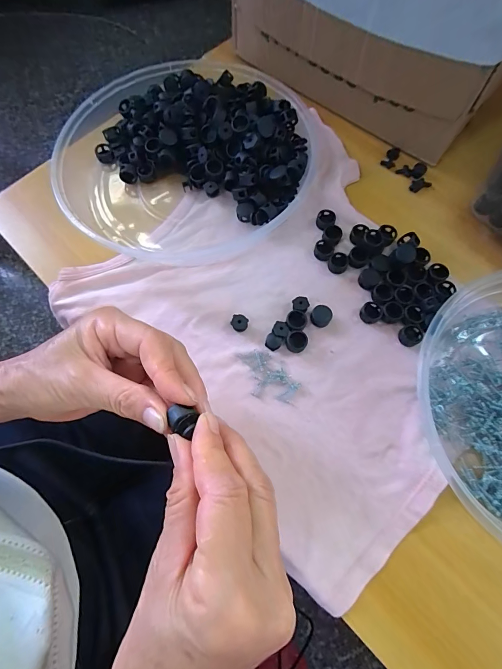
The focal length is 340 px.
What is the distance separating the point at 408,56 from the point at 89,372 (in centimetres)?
33.7

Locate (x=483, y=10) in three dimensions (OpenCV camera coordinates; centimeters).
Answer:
(15.6, -21.7, 22.7)

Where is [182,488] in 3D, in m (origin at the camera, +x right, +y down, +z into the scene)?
(-0.033, 0.074, 0.162)

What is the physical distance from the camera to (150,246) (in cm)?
31.4

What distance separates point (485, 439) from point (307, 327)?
154mm

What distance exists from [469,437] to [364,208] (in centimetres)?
21.8

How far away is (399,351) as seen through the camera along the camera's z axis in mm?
281

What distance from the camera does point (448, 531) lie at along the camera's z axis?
0.243 m

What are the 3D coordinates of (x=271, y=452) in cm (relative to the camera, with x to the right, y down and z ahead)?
(1.5, 8.9, 25.6)

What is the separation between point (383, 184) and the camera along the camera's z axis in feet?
1.107

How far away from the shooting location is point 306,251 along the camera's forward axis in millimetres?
313

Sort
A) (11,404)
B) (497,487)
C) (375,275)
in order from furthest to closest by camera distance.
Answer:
(375,275) → (497,487) → (11,404)

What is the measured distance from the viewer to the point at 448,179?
1.116 ft

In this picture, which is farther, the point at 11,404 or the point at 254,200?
the point at 254,200

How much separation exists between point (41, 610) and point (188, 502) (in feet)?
0.554

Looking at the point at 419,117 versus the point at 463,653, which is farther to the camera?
the point at 419,117

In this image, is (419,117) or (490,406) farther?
(419,117)

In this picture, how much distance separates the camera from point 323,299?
0.297 meters

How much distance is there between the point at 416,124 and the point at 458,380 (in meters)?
0.234

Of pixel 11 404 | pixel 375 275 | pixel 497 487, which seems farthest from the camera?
pixel 375 275

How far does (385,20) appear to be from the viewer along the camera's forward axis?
25.5 centimetres

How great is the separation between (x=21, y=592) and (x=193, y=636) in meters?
0.189

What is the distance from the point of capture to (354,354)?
0.283 metres
